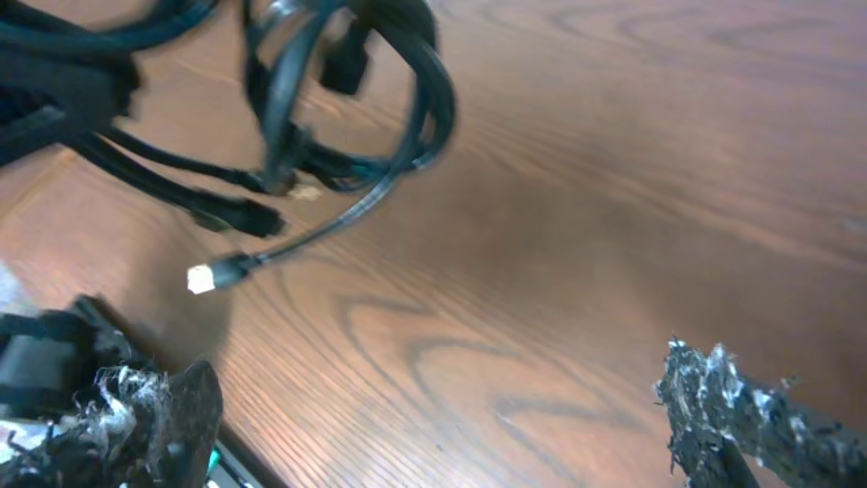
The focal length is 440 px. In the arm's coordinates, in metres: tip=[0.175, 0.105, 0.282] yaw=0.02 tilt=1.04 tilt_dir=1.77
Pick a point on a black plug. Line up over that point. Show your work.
Black plug: pixel (347, 58)
Spot straight below the gripper: below the image
Gap right in the image ≈ -0.031 m
Gap up in the image ≈ 0.129 m
Image right, in the arm's axes = (cos(yaw), sin(yaw)) = (cos(0.02), sin(0.02)) = (1.000, 0.020)
Image up, in the arm's axes = (-sin(yaw), cos(yaw)) = (-0.020, 1.000)
Move = gap right × image right + gap up × image up = -0.031 × (1.000, 0.020) + 0.129 × (-0.020, 1.000) = (-0.034, 0.128) m
Target = tip + move = (0.175, 0.105) + (-0.034, 0.128) = (0.141, 0.233) m
Distance to move = √((-0.034)² + 0.128²) = 0.132 m
Lined up already (within 0.02 m)? 0.132 ≥ 0.02, so no
